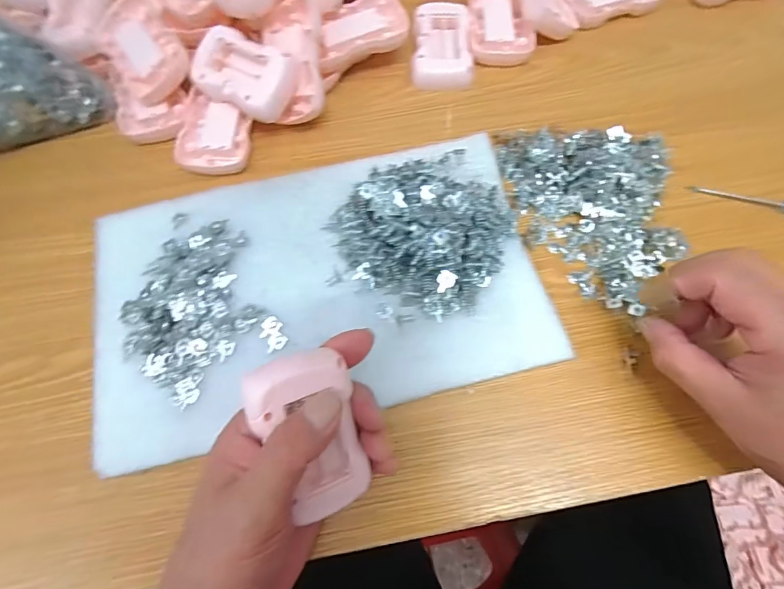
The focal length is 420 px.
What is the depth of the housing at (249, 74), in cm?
32.9
